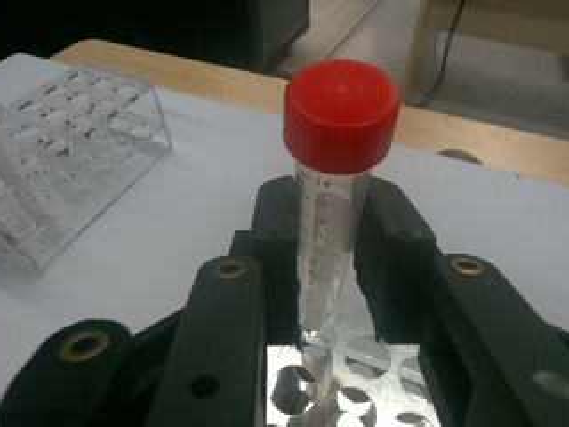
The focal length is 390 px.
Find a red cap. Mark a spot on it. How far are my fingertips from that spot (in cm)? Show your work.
Where the fingertips would meet: pixel (328, 236), depth ≈ 11.2 cm
Red cap: pixel (342, 93), depth ≈ 6.2 cm
Ahead = object depth - fingertip depth = 6.2 - 11.2 = -5.0 cm
Right of the fingertips ≈ -0.2 cm
Down from the fingertips ≈ -2.6 cm
Distance = √(ahead² + right² + down²) = √((-5.0)² + (-0.2)² + (-2.6)²) = 5.6 cm
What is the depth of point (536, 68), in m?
1.86
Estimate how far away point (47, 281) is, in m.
0.27
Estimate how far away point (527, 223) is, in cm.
30.1
